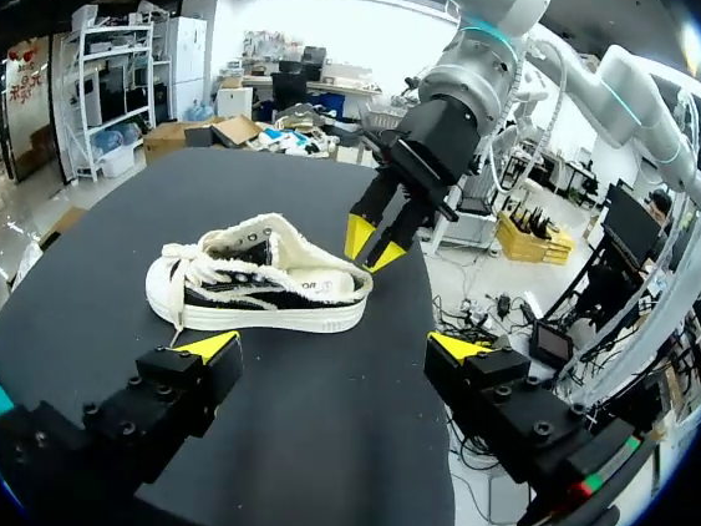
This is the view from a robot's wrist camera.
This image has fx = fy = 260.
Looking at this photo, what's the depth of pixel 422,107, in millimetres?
The depth is 223 mm.
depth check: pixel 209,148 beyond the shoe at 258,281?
yes
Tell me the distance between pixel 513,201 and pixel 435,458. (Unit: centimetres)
approx 327.1 cm
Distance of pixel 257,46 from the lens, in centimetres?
Around 328.8 cm.
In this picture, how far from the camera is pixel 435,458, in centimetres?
Maybe 19.4 cm.
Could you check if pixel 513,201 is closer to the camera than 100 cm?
no
